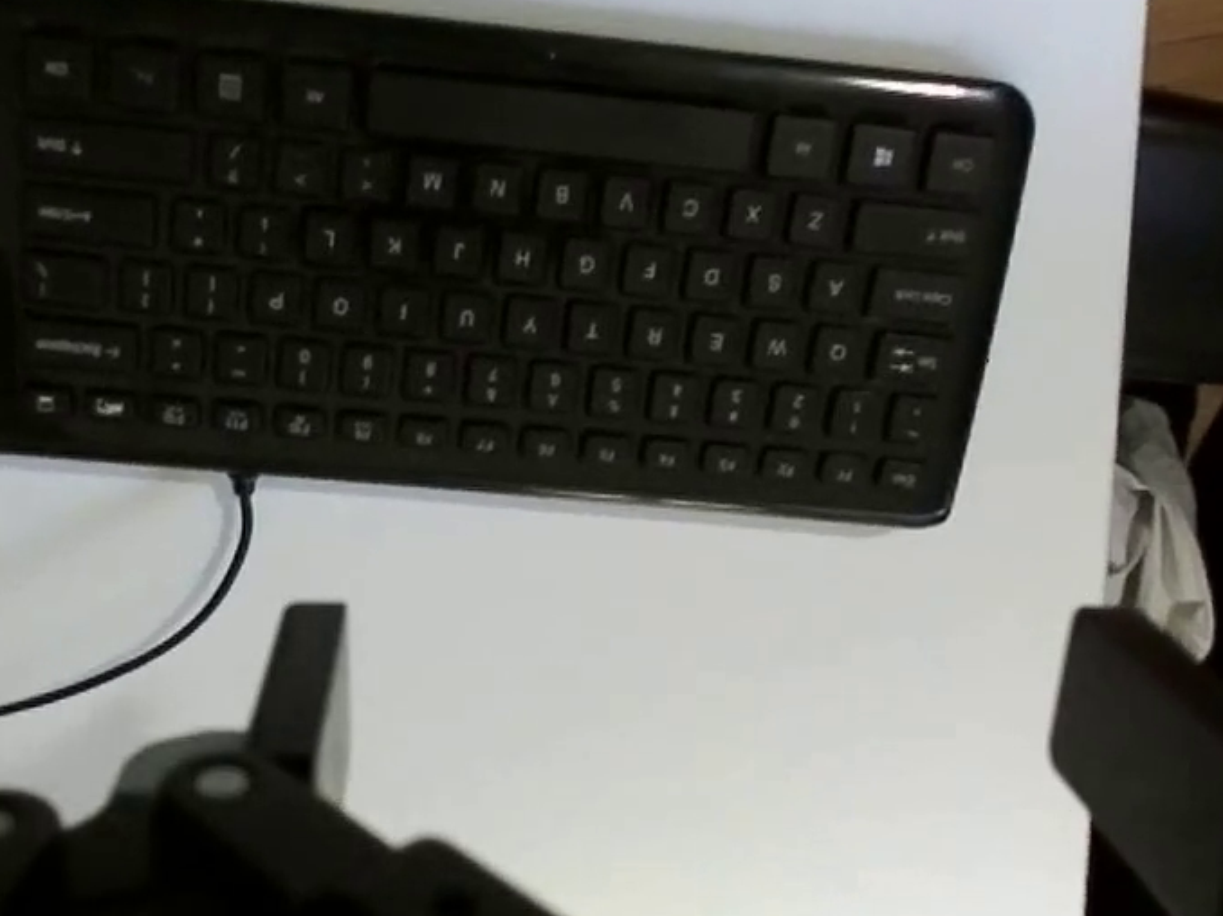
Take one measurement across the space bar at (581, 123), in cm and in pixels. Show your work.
Actual size: about 11.1 cm
Edges: (370, 99), (755, 144)
Size in the image = sqrt((755 - 370)^2 + (144 - 99)^2) = 388 px
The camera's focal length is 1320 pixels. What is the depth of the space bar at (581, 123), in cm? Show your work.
Depth = focal length * actual size / size in the image = 1320 * 11.1 / 388 = 37.8 cm
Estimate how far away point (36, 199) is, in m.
0.377
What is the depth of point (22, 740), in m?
0.469
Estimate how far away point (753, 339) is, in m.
0.401
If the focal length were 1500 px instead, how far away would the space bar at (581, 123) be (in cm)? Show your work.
Depth = focal length * actual size / size in the image = 1500 * 11.1 / 388 = 42.9 cm
